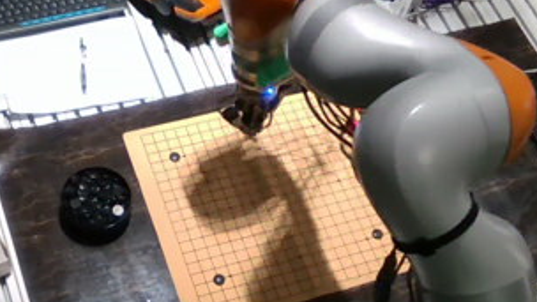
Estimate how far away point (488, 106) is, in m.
0.854
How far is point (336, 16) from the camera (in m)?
0.982
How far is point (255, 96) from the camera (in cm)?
134.2
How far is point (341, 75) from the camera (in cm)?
97.8
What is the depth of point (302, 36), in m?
1.012
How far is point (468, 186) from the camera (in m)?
0.882
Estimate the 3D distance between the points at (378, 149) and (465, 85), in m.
0.115
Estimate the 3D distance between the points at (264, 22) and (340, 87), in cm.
21.9
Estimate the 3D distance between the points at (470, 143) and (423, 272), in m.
0.172
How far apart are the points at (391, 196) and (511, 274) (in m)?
0.170
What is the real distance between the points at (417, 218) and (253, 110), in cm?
57.9
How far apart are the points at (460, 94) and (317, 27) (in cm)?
22.1
